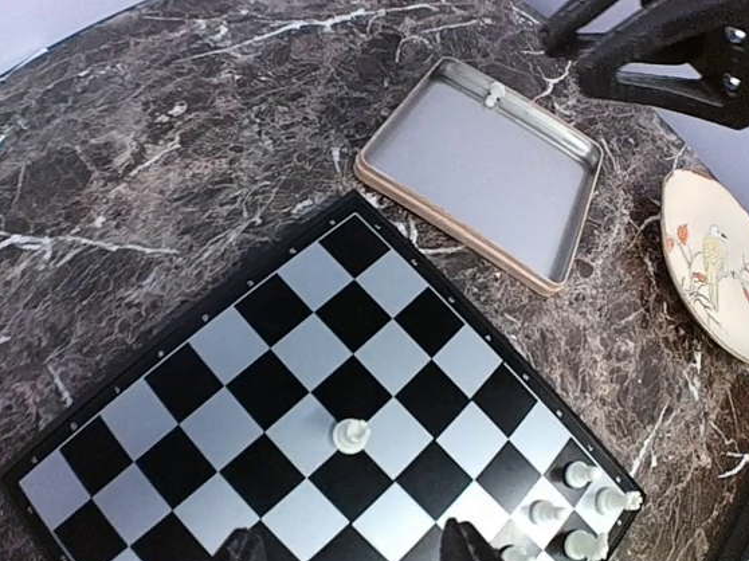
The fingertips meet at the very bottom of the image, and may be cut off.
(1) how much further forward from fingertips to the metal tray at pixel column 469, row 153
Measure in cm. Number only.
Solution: 29.4
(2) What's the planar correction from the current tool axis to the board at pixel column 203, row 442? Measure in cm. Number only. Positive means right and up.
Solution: [-7.4, -6.7]
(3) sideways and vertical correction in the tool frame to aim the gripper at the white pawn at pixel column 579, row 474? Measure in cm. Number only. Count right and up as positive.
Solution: [13.4, -9.8]
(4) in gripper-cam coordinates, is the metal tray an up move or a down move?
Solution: up
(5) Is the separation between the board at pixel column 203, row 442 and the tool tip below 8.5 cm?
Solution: Nope
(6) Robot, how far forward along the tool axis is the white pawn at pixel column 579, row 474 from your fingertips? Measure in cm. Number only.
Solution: 10.9
